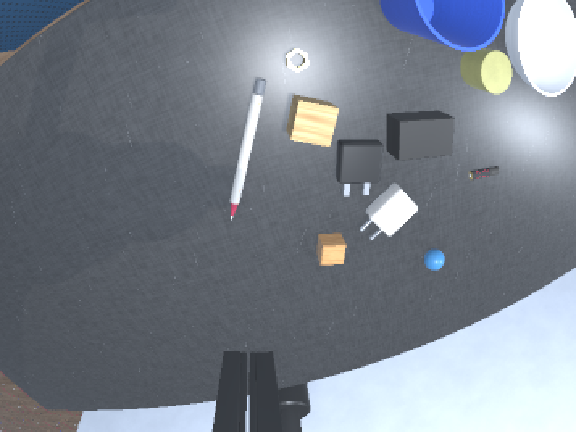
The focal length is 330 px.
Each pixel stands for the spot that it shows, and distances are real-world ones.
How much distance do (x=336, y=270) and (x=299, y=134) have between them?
19.1cm

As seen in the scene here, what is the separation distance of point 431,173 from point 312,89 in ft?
0.547

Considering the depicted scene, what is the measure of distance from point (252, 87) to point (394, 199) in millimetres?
181

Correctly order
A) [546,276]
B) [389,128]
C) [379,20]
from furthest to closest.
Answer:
[546,276] > [389,128] > [379,20]

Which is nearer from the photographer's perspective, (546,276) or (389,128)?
(389,128)

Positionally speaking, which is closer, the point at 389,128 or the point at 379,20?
the point at 379,20

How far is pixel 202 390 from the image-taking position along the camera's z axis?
512mm

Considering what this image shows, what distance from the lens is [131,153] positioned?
299 millimetres

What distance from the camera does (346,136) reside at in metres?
0.318

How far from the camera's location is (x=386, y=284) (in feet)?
1.391

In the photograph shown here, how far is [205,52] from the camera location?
10.33 inches

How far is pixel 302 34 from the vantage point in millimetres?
265

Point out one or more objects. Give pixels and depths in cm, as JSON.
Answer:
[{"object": "cube", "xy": [312, 120], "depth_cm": 27.1}, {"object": "box", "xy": [420, 134], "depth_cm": 29.1}, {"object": "pen", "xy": [247, 142], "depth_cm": 29.9}, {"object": "nut", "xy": [297, 68], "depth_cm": 27.1}, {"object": "plug", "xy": [358, 163], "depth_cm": 31.5}]

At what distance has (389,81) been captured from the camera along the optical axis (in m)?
0.294

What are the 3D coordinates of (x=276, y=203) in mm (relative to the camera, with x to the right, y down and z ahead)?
(-12, -13, 346)

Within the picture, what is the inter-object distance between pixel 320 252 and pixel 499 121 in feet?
0.873

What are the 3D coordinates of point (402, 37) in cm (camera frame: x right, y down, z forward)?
(11.5, -16.9, 27.4)

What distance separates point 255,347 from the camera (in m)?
0.459
